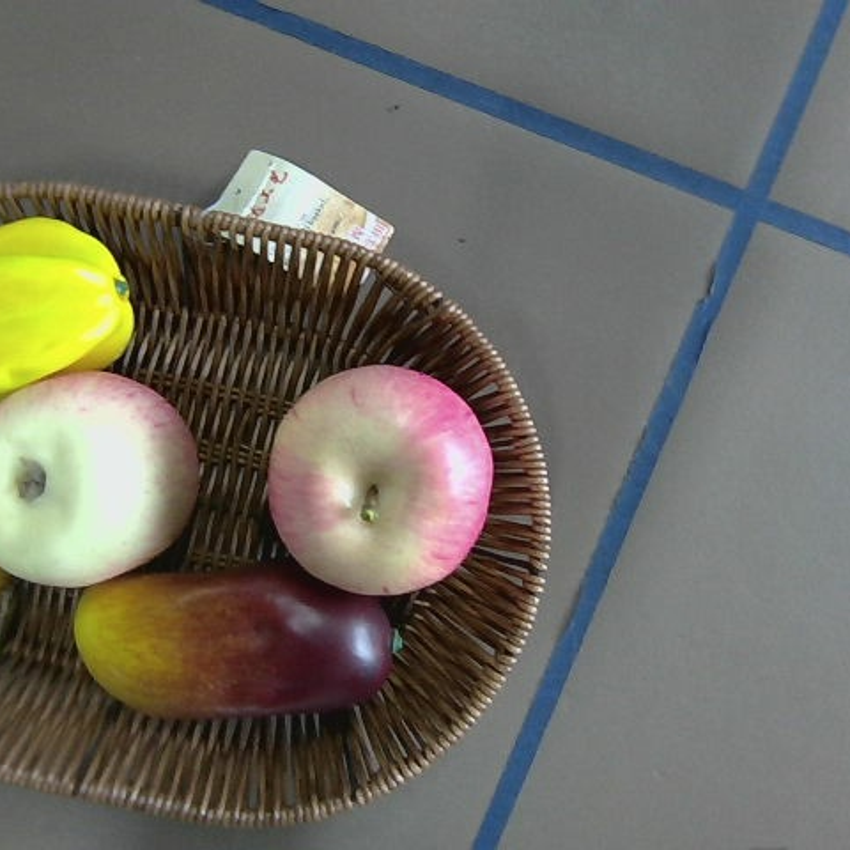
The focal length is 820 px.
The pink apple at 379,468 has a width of 76 mm.
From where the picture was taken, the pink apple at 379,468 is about 271 mm away.
